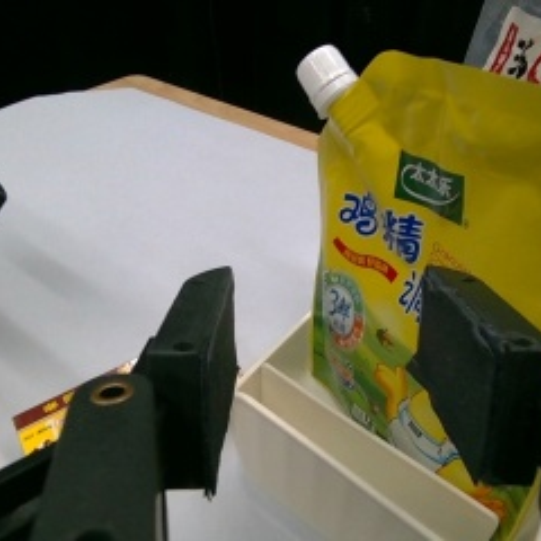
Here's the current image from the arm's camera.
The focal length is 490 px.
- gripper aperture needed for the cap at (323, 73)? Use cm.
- Close to 2.0 cm.
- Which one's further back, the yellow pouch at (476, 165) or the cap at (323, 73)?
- My answer is the cap.
